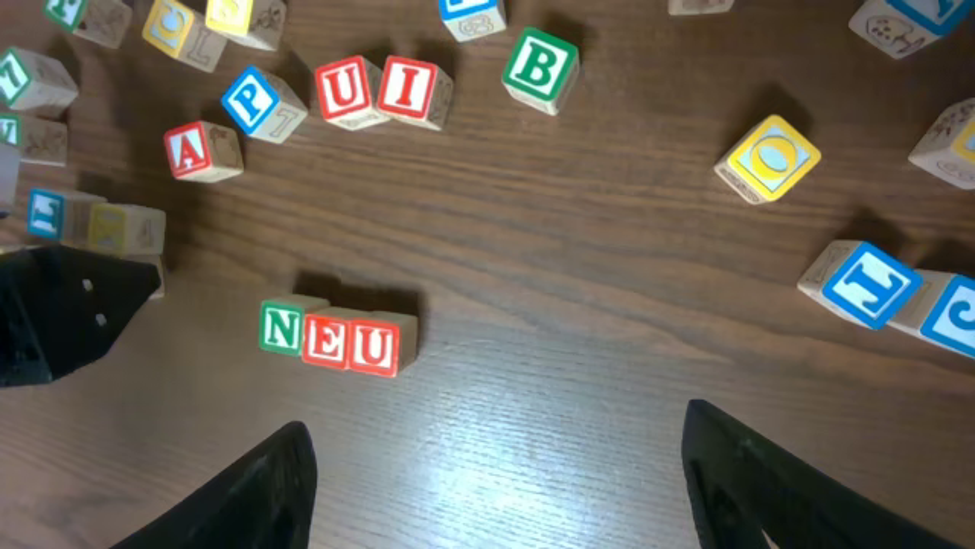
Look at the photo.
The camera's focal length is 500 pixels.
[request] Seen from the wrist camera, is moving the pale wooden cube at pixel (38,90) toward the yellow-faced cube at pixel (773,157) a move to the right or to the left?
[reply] right
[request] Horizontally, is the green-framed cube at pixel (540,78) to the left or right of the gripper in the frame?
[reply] right
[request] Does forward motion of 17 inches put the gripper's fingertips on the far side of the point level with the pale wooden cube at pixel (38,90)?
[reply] yes
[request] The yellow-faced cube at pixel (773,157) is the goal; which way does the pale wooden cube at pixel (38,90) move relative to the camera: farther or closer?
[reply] closer
